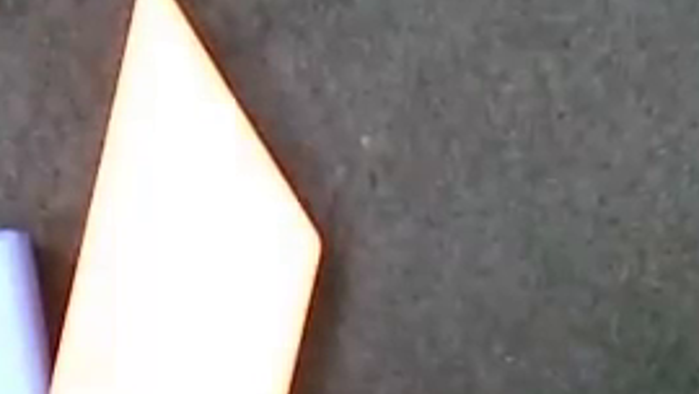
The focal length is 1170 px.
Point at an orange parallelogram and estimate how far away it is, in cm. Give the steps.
Position in the image: (200, 244)
Edges: (82, 238), (312, 289)
Span in the image = sqrt((312 - 82)^2 + (289 - 238)^2) = 236 px
Real span: about 2.7 cm
Distance from the camera = focal length * real span / span in the image = 1170 * 2.7 / 236 = 13.4 cm
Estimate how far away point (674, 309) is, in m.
0.14
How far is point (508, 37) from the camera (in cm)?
13.9
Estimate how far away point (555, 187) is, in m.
0.14
